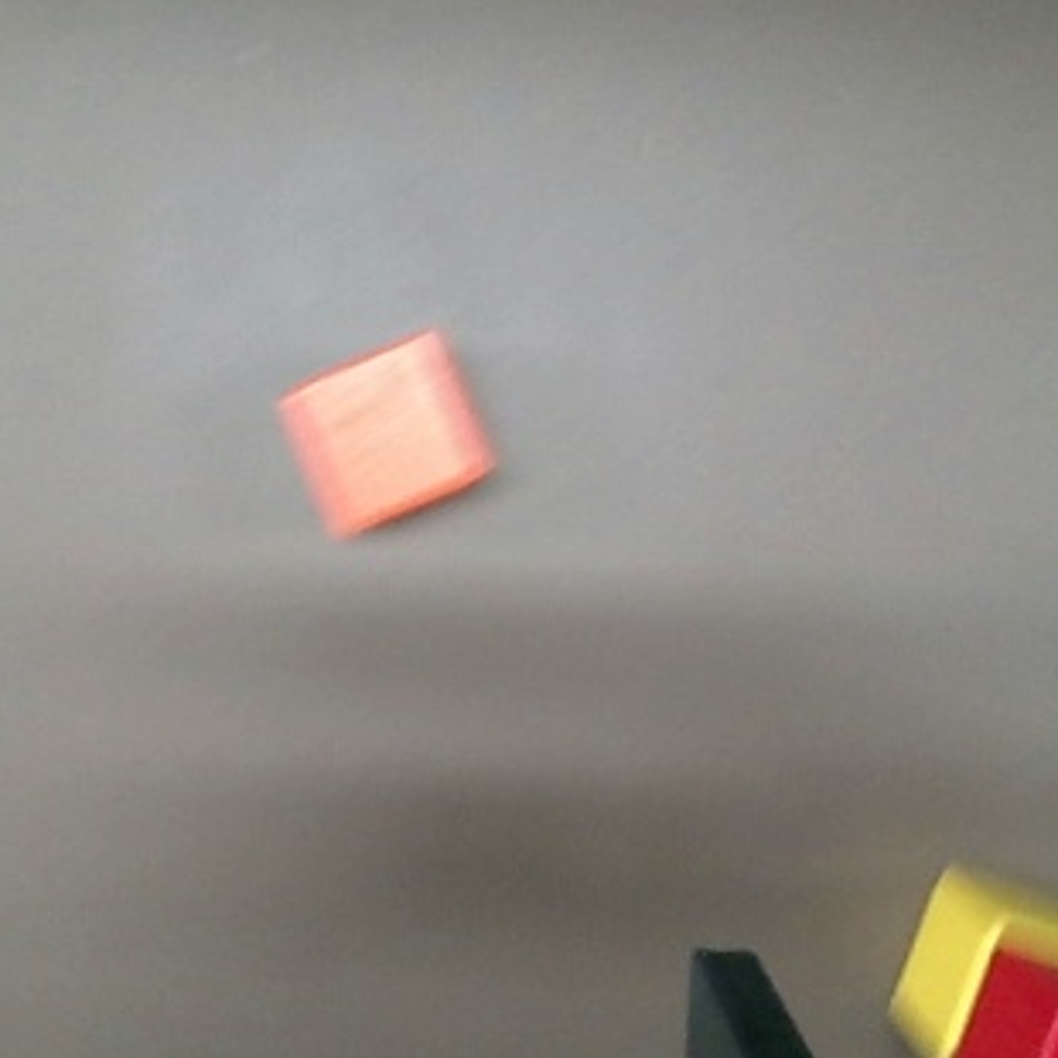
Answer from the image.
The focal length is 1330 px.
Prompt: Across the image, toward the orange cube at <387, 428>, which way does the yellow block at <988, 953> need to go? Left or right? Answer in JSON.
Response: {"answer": "left"}

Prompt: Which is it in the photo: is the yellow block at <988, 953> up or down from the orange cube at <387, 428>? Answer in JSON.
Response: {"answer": "down"}

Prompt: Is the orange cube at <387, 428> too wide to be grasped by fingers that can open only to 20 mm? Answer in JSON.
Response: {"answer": true}

